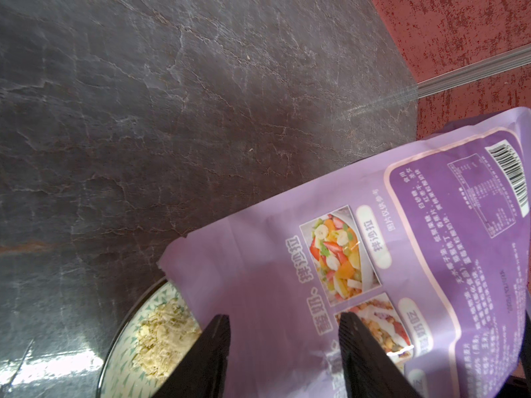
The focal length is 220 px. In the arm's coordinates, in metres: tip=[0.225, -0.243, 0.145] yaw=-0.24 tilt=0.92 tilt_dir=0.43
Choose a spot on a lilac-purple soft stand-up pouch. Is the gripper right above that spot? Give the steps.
Lilac-purple soft stand-up pouch: at (397, 241)
Going straight down, the gripper lands at: (171, 267)
Error right in the image ≈ 0.048 m
Error up in the image ≈ 0.031 m
Image right, in the arm's axes = (cos(yaw), sin(yaw)) = (cos(-0.24), sin(-0.24)) = (0.971, -0.238)
Image up, in the arm's axes = (-sin(yaw), cos(yaw)) = (0.238, 0.971)
Move = error right × image right + error up × image up = 0.048 × (0.971, -0.238) + 0.031 × (0.238, 0.971) = (0.054, 0.019) m
Goal = tip + move = (0.225, -0.243) + (0.054, 0.019) = (0.279, -0.224) m
Distance to move = √(0.054² + 0.019²) = 0.057 m
Lined up (within 0.02 m)? 0.057 ≥ 0.02, so no
